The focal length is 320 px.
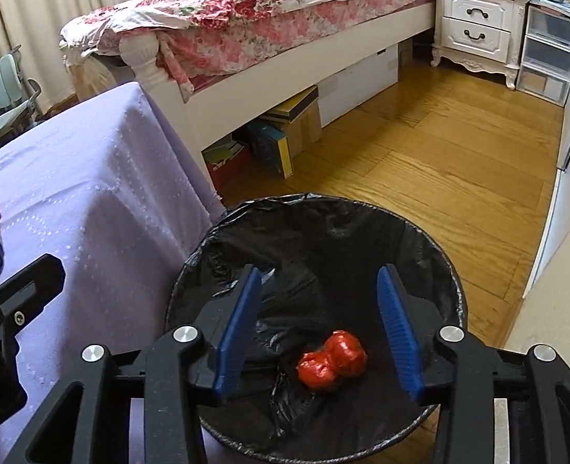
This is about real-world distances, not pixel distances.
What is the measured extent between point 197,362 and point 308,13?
3.487 ft

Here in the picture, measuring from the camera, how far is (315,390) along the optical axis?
31.0 cm

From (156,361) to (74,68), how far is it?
2.19 metres

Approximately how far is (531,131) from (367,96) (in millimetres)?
799

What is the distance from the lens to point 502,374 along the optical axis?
0.06 m

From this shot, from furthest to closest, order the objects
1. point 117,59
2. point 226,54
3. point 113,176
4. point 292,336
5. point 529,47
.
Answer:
point 529,47
point 226,54
point 117,59
point 292,336
point 113,176

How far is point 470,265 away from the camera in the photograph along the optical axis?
0.76 m

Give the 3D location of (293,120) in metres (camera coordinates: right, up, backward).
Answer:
(0.024, 0.374, -1.037)

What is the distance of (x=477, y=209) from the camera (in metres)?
0.87

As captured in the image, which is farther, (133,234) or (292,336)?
(292,336)

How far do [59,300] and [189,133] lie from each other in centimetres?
68.1

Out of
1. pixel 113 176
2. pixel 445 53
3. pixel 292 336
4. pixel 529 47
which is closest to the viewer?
pixel 113 176

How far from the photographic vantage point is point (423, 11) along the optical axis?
129.9 cm

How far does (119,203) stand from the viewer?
0.25 m

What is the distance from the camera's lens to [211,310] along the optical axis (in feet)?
0.31

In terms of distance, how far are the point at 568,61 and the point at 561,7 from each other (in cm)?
30.8

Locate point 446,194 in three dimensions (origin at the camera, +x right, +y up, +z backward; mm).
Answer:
(519, 113, -936)

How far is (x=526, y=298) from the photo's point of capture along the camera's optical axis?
0.55 metres

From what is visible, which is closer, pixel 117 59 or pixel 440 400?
pixel 440 400

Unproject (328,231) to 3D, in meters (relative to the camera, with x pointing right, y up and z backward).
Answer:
(0.048, 0.000, -0.354)

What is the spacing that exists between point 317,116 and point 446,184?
1.764ft

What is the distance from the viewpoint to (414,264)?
11.56 inches
